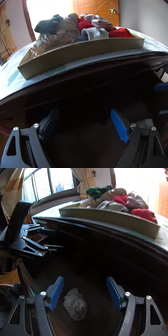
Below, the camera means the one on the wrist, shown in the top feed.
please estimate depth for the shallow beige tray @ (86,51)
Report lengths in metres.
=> 0.116m
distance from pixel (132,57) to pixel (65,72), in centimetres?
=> 12.3cm
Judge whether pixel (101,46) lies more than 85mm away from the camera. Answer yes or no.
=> yes
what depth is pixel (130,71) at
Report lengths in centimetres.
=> 13.6cm
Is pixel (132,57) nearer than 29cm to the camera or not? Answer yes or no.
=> yes
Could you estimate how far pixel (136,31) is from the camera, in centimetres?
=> 40.6cm
